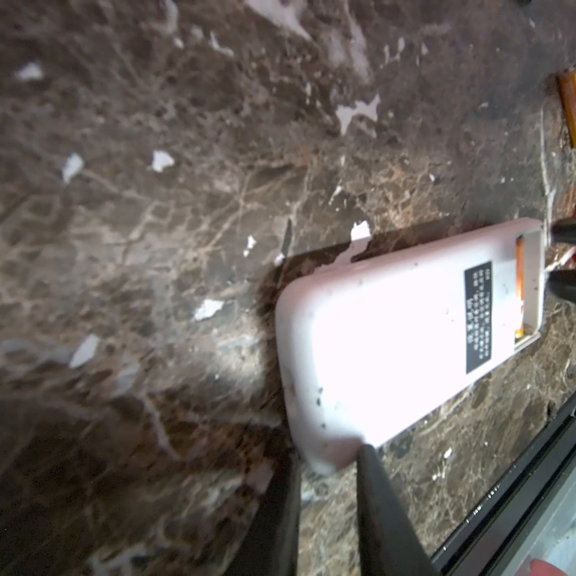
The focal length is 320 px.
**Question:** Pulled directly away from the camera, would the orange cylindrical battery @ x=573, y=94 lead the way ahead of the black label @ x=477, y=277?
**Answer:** Yes.

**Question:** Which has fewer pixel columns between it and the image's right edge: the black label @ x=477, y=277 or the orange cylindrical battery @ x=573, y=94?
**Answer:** The orange cylindrical battery.

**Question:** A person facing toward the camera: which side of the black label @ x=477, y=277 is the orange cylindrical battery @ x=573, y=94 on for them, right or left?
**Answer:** Left.

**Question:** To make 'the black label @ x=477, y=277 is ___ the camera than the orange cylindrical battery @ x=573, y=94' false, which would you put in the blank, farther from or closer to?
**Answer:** Farther from.

